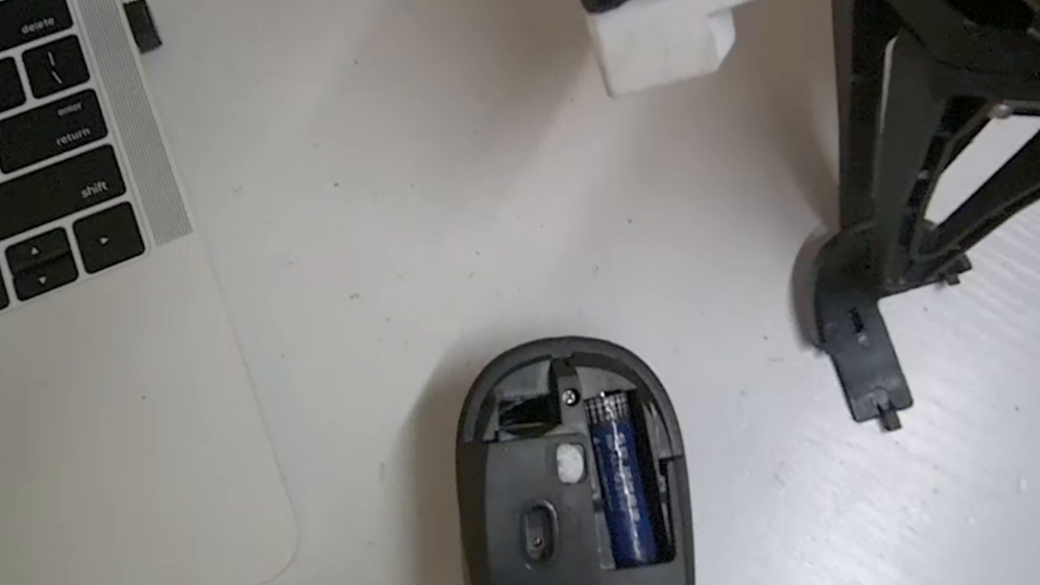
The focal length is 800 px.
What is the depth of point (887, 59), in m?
0.201
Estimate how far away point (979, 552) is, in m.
0.224
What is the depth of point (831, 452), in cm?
22.9
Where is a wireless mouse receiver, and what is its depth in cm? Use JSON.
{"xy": [571, 452], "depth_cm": 19.4}
